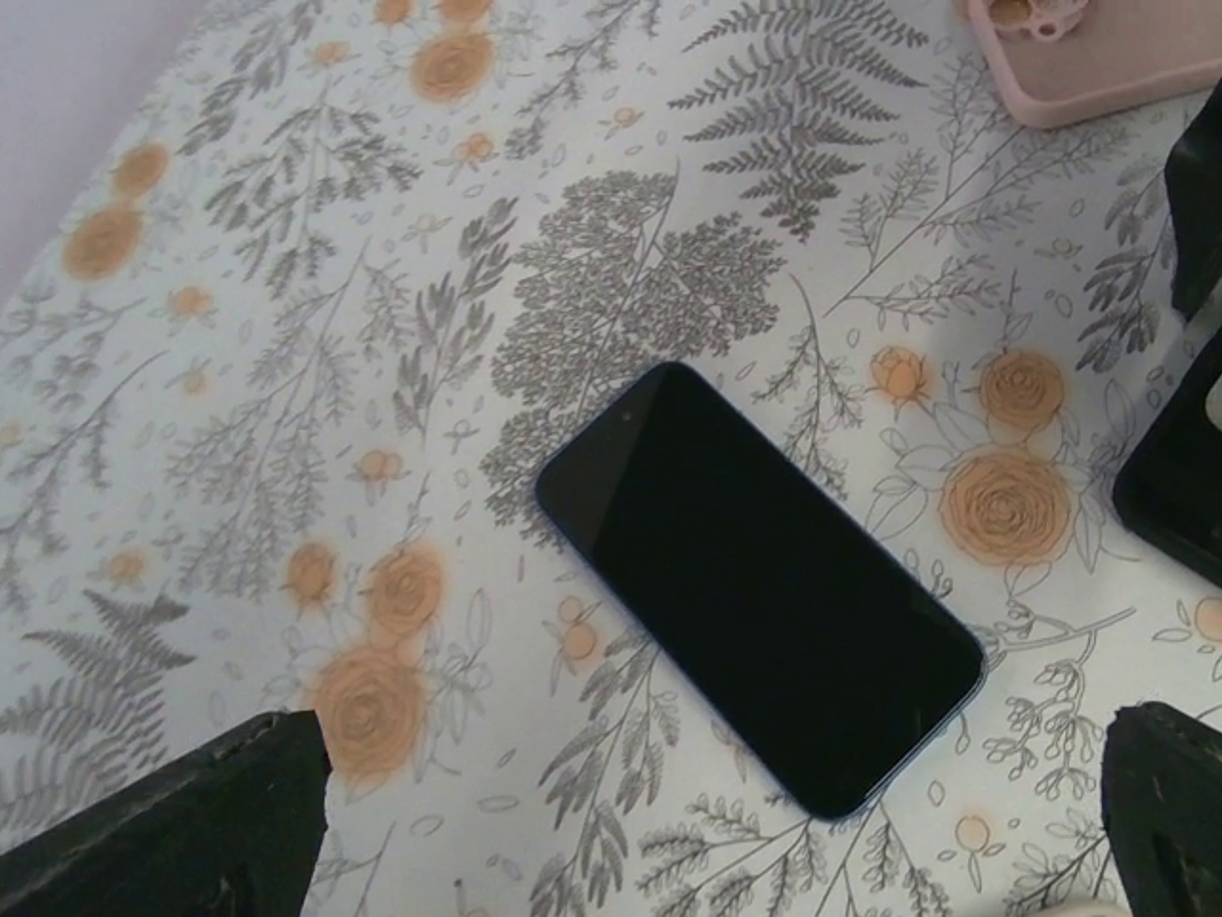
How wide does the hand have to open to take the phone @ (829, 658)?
approximately 7.0 cm
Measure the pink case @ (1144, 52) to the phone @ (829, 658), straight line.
approximately 25.0 cm
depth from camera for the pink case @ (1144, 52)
approximately 30.2 cm
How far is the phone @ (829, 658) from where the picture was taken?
approximately 24.6 cm
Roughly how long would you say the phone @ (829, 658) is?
approximately 14.4 cm
